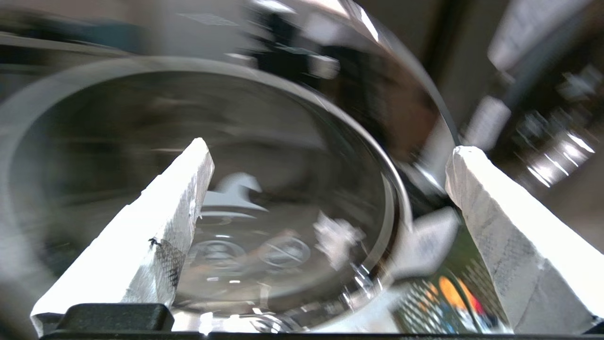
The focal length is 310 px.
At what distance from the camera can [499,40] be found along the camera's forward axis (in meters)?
0.451

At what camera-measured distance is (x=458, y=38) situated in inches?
17.86

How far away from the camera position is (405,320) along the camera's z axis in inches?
32.15

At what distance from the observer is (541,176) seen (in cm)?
80.7
